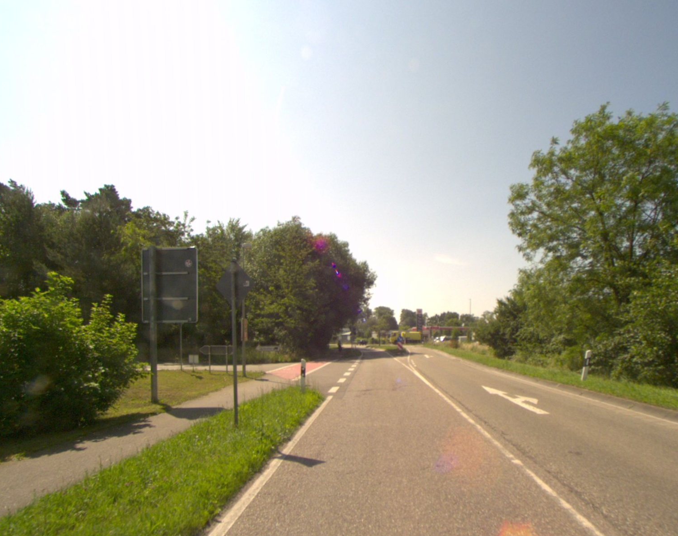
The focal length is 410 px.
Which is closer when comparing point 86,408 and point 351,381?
point 86,408

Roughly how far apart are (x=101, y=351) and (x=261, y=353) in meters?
21.8

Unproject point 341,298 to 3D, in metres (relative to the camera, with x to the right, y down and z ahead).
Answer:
(0.55, 3.35, 42.75)

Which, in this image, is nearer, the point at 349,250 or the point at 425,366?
the point at 425,366

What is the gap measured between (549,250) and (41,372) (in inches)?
610

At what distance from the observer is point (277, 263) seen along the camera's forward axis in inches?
1693

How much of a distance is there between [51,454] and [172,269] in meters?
6.42

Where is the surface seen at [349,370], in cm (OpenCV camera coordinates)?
(68, 551, 2140)

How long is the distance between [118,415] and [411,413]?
7.81 metres

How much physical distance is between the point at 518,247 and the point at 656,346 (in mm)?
7103

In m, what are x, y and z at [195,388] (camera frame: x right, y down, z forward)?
(-5.55, 4.79, 16.13)

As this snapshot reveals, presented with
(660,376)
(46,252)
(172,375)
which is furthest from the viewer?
(46,252)

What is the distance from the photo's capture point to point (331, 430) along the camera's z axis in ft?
23.8

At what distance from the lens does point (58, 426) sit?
29.4 ft

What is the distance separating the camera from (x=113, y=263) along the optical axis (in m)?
32.7

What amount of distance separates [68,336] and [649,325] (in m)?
14.5

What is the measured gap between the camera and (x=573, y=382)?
36.1 feet

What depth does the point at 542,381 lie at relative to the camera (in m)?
12.2

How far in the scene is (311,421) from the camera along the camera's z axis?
8.17 meters

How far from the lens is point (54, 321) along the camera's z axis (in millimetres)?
9261

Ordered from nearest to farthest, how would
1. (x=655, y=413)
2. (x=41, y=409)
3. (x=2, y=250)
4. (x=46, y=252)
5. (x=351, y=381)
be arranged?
(x=655, y=413) → (x=41, y=409) → (x=351, y=381) → (x=2, y=250) → (x=46, y=252)

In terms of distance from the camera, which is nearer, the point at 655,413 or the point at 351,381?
the point at 655,413

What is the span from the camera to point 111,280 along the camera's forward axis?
3164 centimetres
